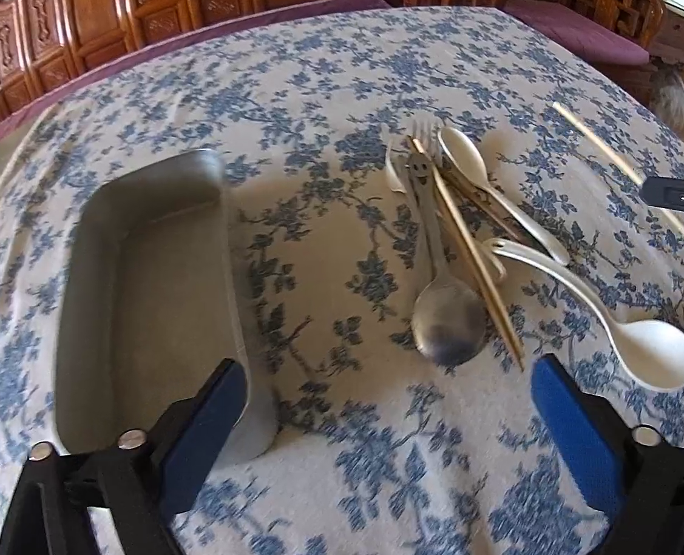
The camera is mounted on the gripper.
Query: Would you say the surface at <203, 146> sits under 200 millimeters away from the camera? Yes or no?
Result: No.
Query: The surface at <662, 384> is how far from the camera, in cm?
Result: Around 15.8 centimeters.
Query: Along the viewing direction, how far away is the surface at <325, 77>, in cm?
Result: Around 41.3 centimeters.
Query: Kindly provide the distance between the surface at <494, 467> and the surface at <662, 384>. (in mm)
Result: Around 119 millimeters.
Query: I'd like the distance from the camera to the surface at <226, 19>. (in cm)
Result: Around 101.0 centimeters.
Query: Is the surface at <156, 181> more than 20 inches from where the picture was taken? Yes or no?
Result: No.
